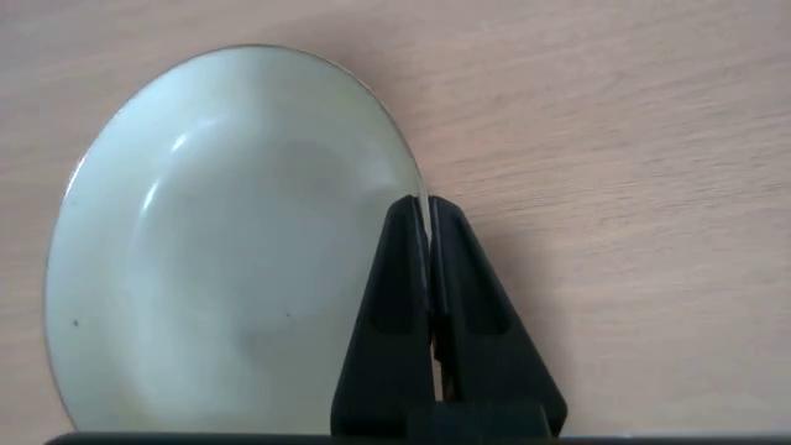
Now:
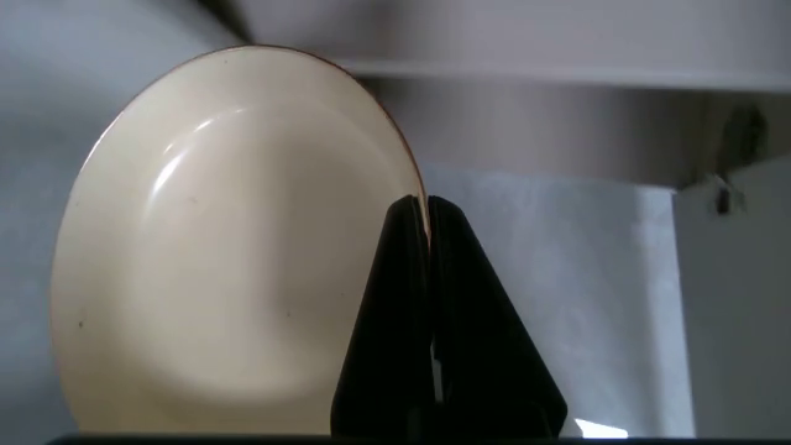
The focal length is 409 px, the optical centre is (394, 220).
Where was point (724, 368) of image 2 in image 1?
out of view
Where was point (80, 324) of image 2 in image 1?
moved
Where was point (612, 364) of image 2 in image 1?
out of view
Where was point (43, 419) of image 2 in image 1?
out of view
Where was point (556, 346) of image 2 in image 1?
out of view
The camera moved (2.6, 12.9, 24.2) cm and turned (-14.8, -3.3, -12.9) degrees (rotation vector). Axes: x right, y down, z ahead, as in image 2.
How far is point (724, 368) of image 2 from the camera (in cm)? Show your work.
In image 1: out of view, so can't triangulate
Depth by eye ≈ 36.8 cm
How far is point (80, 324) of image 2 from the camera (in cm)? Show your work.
In image 1: it moved, so can't triangulate
Depth by eye ≈ 14.8 cm
